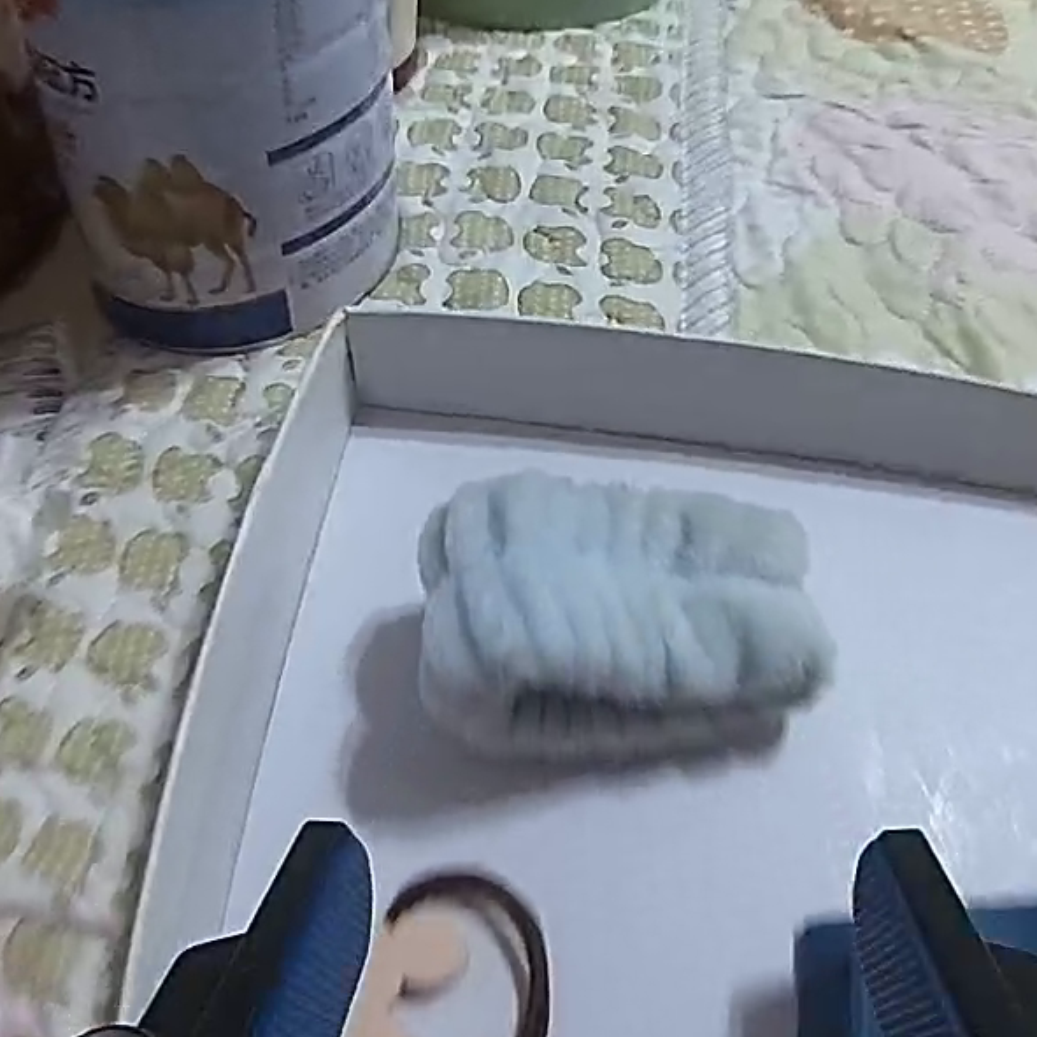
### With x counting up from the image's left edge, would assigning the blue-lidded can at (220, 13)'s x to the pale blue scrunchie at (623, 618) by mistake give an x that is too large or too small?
too small

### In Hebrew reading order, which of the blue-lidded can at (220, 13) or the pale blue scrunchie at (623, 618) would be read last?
the blue-lidded can

